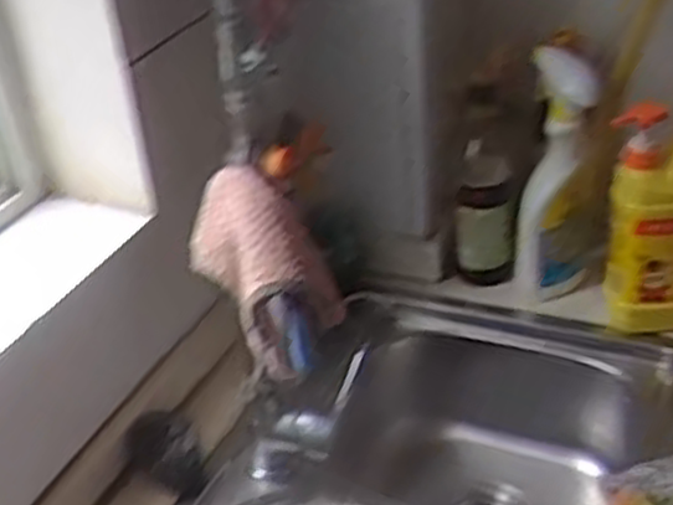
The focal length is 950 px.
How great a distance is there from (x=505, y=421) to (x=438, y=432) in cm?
8.4

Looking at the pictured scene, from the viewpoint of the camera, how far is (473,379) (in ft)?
3.744

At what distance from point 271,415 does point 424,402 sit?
0.325 metres

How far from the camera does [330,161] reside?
1095 millimetres

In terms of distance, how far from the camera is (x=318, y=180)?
1.133 metres

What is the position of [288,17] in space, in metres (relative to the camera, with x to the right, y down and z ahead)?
(-0.050, -0.242, 0.994)

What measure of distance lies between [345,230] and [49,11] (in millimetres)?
383

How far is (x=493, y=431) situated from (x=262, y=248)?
2.102 feet

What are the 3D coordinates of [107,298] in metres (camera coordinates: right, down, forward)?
(-0.243, 0.049, 1.002)

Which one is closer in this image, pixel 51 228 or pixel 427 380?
pixel 51 228

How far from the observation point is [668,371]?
40.30 inches

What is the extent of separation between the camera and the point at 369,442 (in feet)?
3.956

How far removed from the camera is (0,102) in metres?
0.944

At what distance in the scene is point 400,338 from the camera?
1148mm

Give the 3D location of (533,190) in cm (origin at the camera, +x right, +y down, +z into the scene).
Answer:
(21.6, -6.8, 106.7)

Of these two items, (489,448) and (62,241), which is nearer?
(62,241)

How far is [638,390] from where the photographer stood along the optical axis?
1.038 metres

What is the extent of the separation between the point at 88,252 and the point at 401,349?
371 millimetres

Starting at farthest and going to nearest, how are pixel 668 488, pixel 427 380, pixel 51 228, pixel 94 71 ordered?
pixel 427 380
pixel 51 228
pixel 94 71
pixel 668 488

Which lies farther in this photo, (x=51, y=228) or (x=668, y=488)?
(x=51, y=228)

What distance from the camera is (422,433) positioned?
3.952 ft

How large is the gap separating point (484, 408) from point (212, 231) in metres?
0.590

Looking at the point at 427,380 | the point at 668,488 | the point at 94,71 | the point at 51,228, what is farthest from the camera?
the point at 427,380
